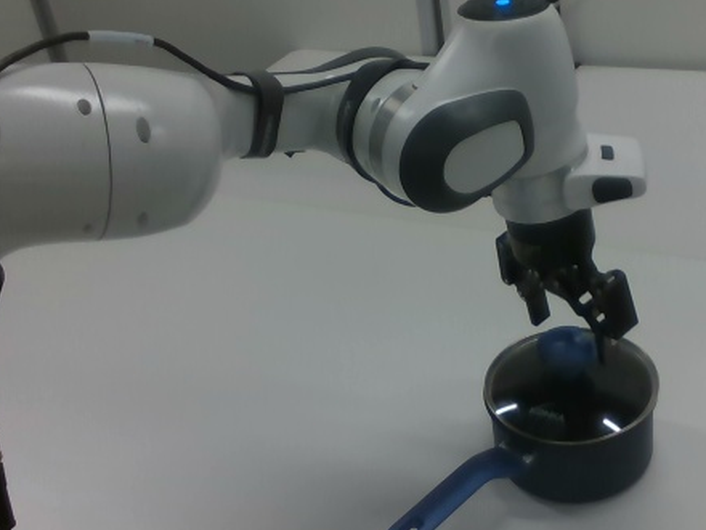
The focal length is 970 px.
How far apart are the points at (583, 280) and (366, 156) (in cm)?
22.9
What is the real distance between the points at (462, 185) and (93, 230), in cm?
26.4
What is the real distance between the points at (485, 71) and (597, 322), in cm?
26.7
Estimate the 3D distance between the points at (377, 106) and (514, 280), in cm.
27.8
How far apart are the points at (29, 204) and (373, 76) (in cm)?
29.8
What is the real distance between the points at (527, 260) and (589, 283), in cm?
5.8
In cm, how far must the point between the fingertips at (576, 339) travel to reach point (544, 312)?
4.5
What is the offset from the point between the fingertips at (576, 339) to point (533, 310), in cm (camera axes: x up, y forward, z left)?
2.7, 1.5, 4.0
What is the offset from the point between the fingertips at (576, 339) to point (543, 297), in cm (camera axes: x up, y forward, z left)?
3.9, 1.7, 3.0
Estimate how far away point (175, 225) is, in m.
0.625
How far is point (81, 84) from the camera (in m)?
0.570
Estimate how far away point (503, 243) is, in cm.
91.2
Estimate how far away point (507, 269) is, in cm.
93.3
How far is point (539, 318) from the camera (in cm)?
95.6
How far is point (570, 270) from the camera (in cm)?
84.7
